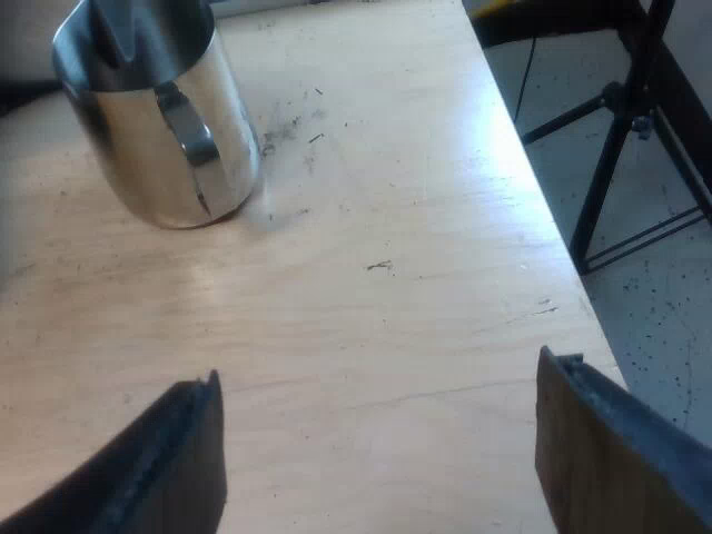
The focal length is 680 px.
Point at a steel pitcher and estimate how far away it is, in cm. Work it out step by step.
Location: (157, 121)
Edges: (87, 132), (234, 81)
Span in the image = √((234 - 87)² + (132 - 81)²) = 156 px
Actual span ≈ 6.9 cm
Distance = focal length · actual span / span in the image = 680 · 6.9 / 156 = 30.1 cm
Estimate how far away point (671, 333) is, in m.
1.163
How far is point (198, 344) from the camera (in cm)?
31.2
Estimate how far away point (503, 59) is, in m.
1.547
